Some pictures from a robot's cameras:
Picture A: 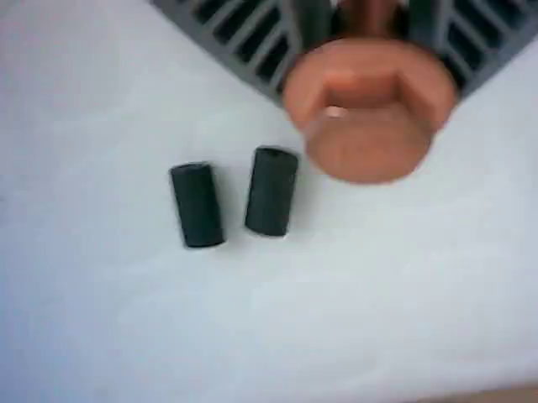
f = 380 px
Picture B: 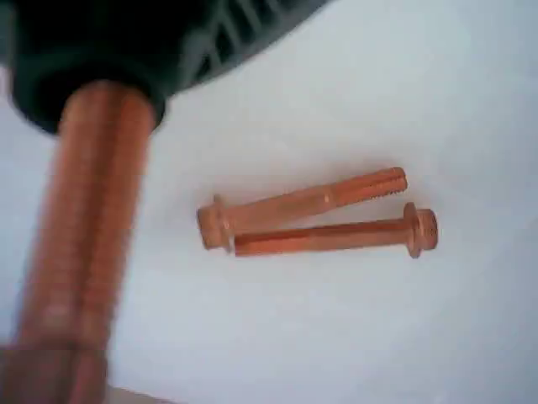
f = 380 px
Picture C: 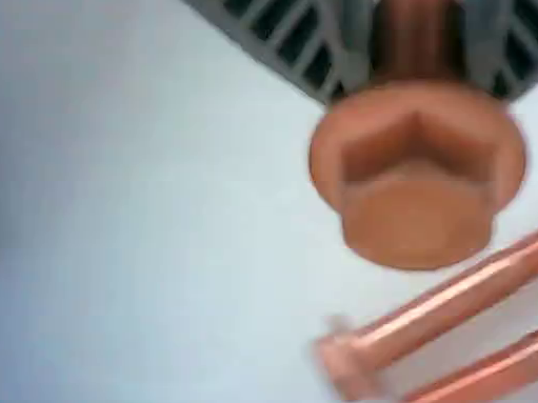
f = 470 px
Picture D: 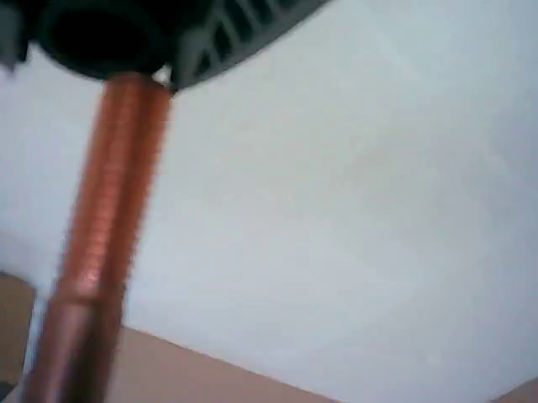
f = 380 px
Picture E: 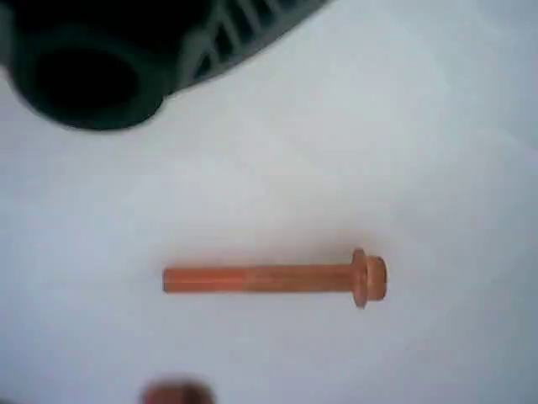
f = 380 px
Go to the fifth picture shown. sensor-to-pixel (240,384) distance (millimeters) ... 267
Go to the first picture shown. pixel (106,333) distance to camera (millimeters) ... 277
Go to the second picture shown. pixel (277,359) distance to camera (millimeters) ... 182
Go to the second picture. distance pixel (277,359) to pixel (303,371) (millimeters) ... 14
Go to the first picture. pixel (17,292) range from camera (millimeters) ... 274
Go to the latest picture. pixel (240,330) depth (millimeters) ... 272
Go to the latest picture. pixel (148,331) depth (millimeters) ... 274
